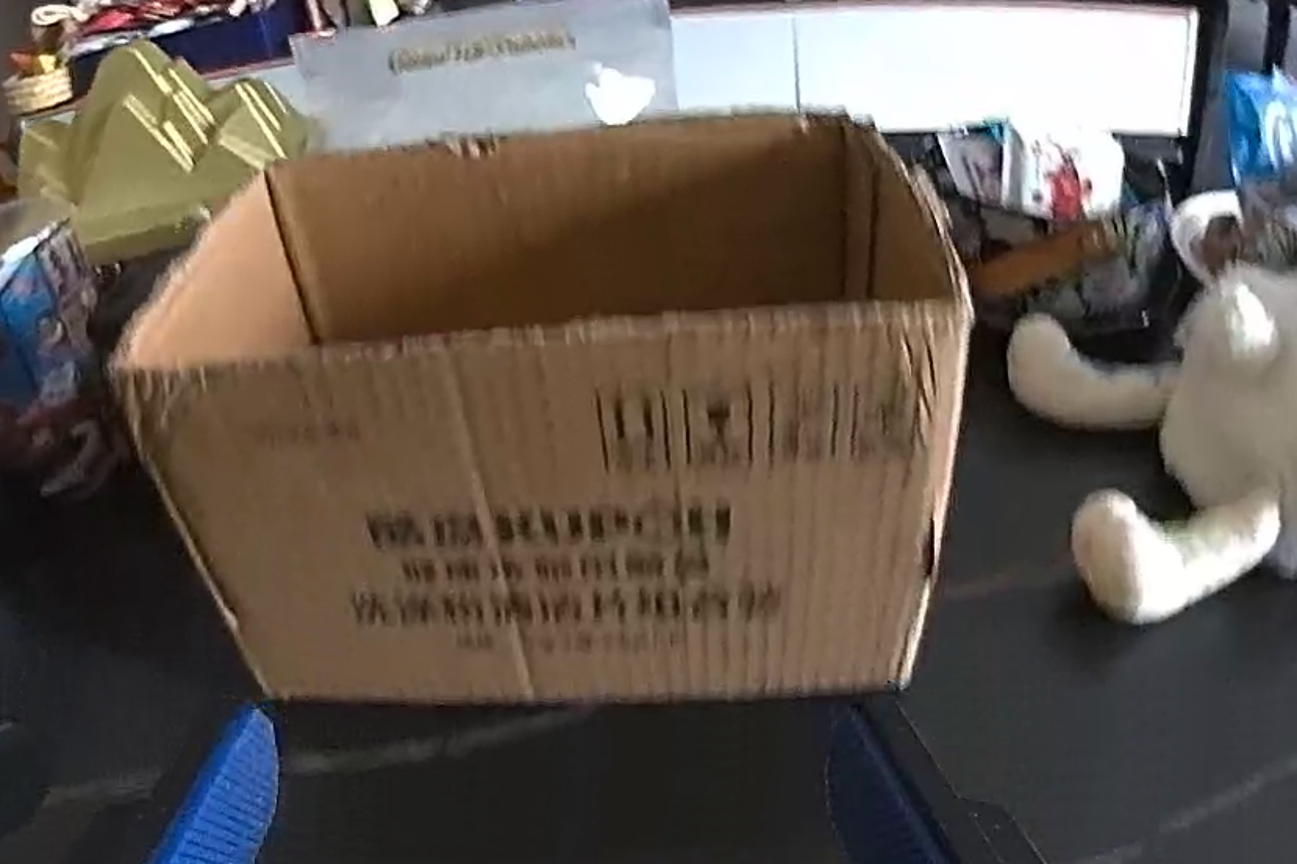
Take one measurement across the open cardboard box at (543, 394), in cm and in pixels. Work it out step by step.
Real size ~ 20.7 cm
Edge pixels: (533, 133), (556, 703)
Size in the image = sqrt((556 - 533)**2 + (703 - 133)**2) = 570 px
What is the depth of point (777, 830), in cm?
27.6
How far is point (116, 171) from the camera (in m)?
0.487
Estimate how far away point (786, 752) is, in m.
0.299
